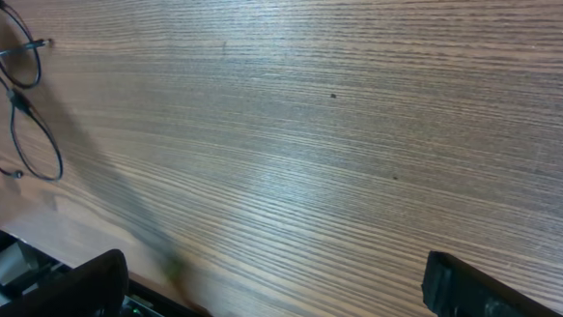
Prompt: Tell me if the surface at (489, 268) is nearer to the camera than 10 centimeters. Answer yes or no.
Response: no

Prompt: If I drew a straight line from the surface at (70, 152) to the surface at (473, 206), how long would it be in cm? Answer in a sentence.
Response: The surface at (473, 206) lies at a distance from the surface at (70, 152) of about 48.6 centimeters.

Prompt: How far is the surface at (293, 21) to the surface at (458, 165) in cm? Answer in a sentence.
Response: The Euclidean distance from the surface at (293, 21) to the surface at (458, 165) measures 14.8 centimeters.

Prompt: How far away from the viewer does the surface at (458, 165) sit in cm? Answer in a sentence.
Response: The range from the camera to the surface at (458, 165) is 20.5 centimeters.

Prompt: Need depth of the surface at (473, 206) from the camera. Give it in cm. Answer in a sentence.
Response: From the viewpoint of this photo, the surface at (473, 206) is 21.0 centimeters away.

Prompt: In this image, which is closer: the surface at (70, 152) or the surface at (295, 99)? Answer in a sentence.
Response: In this photo, of the surface at (70, 152) and the surface at (295, 99), the one closer to the camera is the surface at (295, 99).

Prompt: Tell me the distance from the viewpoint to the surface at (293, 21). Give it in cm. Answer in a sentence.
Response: Looking through the camera, the surface at (293, 21) is about 21.8 centimeters away.

